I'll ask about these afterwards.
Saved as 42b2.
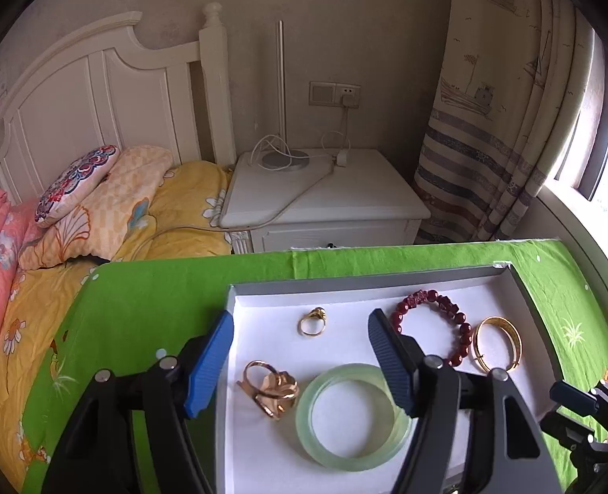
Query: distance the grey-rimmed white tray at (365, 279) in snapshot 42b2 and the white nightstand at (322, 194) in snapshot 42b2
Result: roughly 17.4 inches
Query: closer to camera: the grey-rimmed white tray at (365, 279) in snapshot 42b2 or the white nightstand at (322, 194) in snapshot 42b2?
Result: the grey-rimmed white tray
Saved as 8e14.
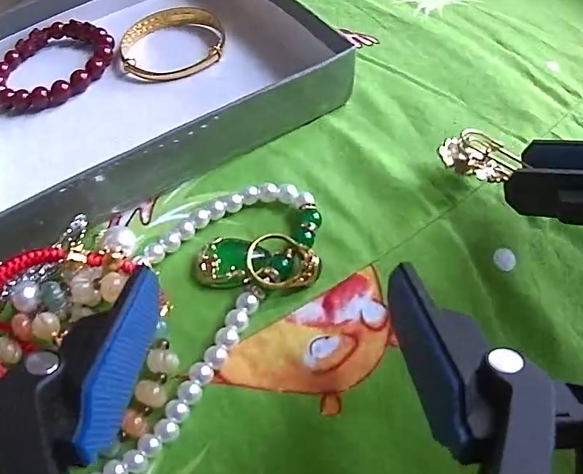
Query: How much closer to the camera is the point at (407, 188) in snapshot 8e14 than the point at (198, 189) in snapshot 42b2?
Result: 17.7 inches
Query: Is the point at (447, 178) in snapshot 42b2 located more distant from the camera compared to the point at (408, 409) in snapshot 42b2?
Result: yep
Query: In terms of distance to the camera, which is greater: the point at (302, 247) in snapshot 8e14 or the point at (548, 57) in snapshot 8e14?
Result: the point at (548, 57) in snapshot 8e14
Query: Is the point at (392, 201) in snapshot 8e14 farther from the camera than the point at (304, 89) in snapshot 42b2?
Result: nope
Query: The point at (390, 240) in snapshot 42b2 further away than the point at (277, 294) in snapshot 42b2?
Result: yep
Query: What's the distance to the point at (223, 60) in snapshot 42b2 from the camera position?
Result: roughly 21.4 inches
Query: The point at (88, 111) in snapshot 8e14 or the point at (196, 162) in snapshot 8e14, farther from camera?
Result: the point at (88, 111) in snapshot 8e14
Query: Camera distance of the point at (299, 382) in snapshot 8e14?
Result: roughly 5.5 inches
